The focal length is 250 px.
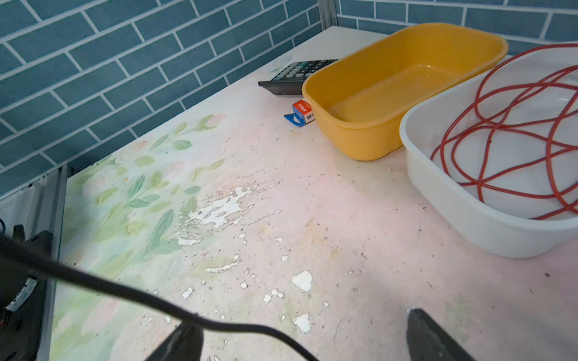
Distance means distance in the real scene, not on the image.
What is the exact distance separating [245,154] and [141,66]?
342 mm

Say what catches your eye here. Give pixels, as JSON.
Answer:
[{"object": "cables", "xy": [112, 286]}]

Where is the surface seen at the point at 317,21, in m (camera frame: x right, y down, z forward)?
(0.087, -0.431, 0.723)

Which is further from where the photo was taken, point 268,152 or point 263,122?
point 263,122

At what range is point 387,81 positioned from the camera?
0.418m

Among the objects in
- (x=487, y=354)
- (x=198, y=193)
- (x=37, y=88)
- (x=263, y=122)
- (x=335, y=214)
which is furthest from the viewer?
(x=37, y=88)

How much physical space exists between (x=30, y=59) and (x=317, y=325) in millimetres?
622

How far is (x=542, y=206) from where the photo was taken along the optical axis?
0.217 meters

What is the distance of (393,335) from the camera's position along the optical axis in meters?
0.194

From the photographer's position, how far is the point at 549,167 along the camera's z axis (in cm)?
19.7

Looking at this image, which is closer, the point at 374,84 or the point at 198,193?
the point at 198,193

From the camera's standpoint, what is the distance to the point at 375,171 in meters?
0.307

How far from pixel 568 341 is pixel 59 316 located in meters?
0.479

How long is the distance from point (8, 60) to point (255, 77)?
42.2cm

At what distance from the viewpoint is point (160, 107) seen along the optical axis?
1.996 feet

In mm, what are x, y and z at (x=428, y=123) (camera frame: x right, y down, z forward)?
(158, -60, 276)

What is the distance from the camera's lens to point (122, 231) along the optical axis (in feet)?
1.221

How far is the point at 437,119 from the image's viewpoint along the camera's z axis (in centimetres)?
27.6
